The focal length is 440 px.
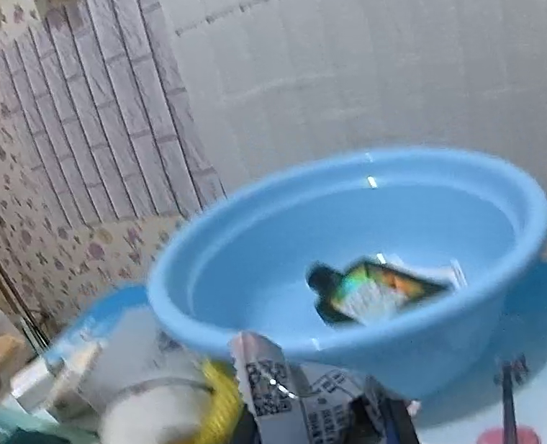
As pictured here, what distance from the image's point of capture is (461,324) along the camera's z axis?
0.195 m

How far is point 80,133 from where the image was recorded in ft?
3.442

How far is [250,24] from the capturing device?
759mm

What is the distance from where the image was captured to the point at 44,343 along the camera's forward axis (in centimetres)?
137.8

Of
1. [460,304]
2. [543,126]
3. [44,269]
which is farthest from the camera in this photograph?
[44,269]

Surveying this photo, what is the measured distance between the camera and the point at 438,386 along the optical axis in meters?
0.221

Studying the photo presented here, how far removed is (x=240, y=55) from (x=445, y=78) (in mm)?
371

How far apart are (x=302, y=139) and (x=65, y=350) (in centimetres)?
57.2

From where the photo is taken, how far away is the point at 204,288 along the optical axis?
304mm

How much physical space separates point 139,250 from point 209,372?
979 millimetres

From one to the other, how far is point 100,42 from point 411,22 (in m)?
0.658

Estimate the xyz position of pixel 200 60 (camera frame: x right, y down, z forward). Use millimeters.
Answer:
(-148, -321, 831)

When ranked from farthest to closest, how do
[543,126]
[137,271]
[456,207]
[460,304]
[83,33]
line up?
[137,271] > [83,33] > [543,126] > [456,207] > [460,304]

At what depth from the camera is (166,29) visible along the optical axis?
824 millimetres

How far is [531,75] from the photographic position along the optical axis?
60.5cm

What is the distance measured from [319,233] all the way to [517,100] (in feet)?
1.602

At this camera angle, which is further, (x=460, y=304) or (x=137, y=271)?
(x=137, y=271)

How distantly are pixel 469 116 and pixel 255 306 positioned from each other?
541 mm

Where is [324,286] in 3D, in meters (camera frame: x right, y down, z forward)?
(0.039, 0.049, 0.334)

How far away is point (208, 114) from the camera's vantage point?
88.4cm

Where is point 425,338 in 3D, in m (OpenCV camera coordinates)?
(0.069, 0.052, 0.186)

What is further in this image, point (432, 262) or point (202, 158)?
point (202, 158)
